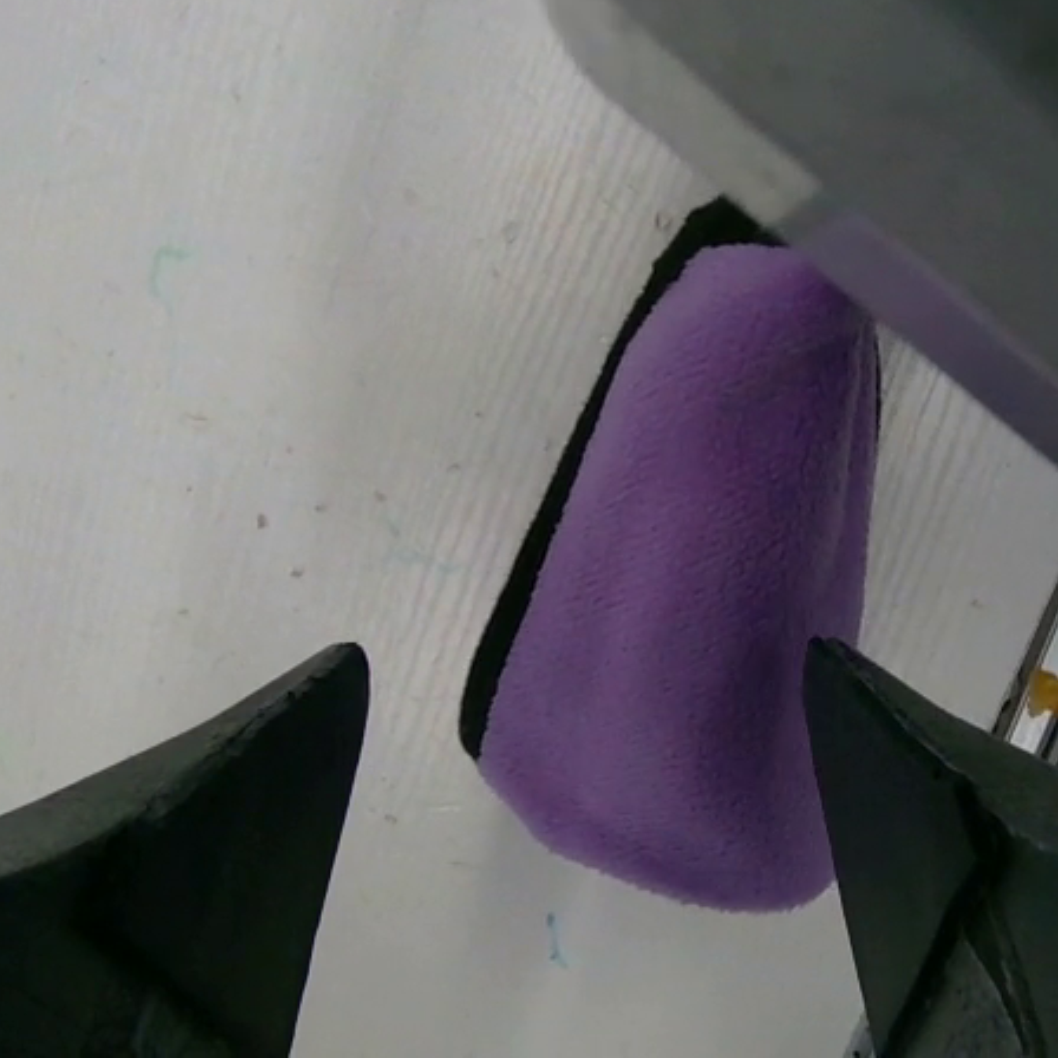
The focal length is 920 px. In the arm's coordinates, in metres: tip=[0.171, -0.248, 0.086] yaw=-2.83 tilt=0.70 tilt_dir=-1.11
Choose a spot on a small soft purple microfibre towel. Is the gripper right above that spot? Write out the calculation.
Small soft purple microfibre towel: pixel (648, 749)
Going straight down, the gripper lands at: (609, 610)
Gap right in the picture ≈ 0.007 m
Gap up in the picture ≈ -0.027 m
Picture right, in the arm's axes = (cos(yaw), sin(yaw)) = (cos(-2.83), sin(-2.83)) = (-0.952, -0.307)
Picture up, in the arm's axes = (-sin(yaw), cos(yaw)) = (0.307, -0.952)
Move = gap right · picture right + gap up · picture up = 0.007 · (-0.952, -0.307) + (-0.027) · (0.307, -0.952) = (-0.015, 0.024) m
Goal = tip + move = (0.171, -0.248) + (-0.015, 0.024) = (0.156, -0.224) m
Distance to move = √((-0.015)² + 0.024²) = 0.028 m
Lined up (within 0.02 m)? 0.028 ≥ 0.02, so no
